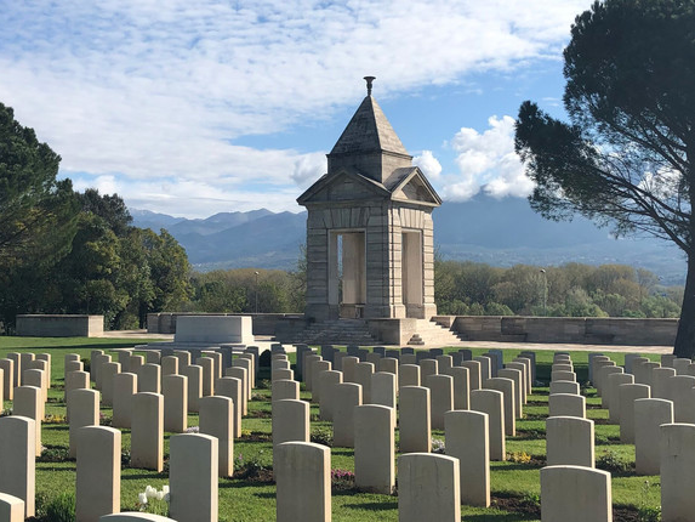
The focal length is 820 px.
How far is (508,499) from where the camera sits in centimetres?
677

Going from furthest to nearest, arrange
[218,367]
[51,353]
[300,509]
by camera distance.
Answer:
[51,353]
[218,367]
[300,509]

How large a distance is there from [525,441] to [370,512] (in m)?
3.64

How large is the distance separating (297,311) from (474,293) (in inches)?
667

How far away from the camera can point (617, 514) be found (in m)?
6.32

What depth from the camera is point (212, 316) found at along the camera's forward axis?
2361 cm

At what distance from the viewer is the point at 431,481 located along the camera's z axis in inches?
201

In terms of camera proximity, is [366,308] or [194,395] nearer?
[194,395]

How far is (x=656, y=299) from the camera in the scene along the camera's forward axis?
180 feet

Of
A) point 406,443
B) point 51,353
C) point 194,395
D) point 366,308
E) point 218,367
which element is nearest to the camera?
point 406,443

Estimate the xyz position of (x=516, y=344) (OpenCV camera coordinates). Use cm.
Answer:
(576, 284, 2812)

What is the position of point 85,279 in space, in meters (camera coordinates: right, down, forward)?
(-12.79, 0.92, 39.34)

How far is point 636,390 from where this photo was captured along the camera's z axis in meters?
9.58

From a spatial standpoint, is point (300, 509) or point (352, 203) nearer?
point (300, 509)

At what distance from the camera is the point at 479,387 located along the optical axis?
12102 millimetres

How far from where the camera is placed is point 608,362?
14.6 m

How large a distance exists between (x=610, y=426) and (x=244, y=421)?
4753 mm

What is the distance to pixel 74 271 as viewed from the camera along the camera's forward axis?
39.4 metres

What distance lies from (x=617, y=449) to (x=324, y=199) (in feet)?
65.9

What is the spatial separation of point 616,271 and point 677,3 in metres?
59.7

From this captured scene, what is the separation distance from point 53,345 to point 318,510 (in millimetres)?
23017

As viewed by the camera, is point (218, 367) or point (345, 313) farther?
point (345, 313)

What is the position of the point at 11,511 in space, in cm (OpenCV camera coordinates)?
(-165, 123, 395)
